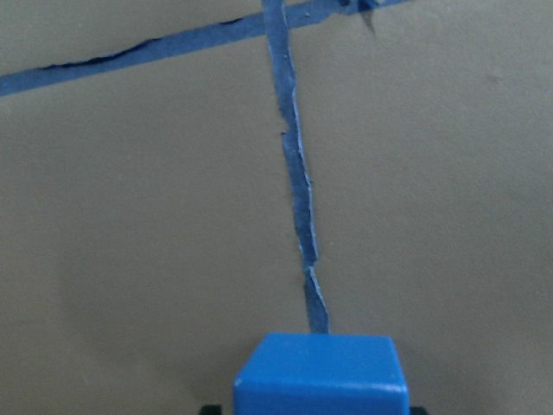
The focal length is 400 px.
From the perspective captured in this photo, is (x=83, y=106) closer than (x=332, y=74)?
No

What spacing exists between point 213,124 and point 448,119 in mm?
96

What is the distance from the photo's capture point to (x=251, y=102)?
0.170 metres

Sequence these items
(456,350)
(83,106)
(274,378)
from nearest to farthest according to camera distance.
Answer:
(274,378)
(456,350)
(83,106)

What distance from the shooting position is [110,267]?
180 mm

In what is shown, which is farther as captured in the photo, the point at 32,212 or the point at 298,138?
the point at 32,212

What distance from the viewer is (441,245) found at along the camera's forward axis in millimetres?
155

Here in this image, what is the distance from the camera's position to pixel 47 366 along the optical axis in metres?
0.185

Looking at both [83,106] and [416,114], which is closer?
[416,114]

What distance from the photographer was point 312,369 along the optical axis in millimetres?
124

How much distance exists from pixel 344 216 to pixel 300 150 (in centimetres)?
3.3

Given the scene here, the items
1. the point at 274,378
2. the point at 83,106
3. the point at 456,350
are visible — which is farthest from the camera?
the point at 83,106

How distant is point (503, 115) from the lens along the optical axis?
0.152 m

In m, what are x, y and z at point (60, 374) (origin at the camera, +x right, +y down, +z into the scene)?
(-0.100, 0.078, 0.183)

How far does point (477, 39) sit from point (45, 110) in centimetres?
19.1

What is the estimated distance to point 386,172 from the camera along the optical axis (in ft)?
0.523

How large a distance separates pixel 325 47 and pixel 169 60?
0.069 metres

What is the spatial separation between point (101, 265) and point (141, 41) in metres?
0.103

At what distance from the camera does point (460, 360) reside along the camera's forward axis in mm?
153

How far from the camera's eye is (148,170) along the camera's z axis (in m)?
0.178

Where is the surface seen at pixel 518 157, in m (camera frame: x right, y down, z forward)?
(0.091, -0.018, 0.151)

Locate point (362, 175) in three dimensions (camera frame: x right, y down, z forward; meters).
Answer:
(0.034, -0.013, 0.161)

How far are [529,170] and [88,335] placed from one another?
19.7 cm
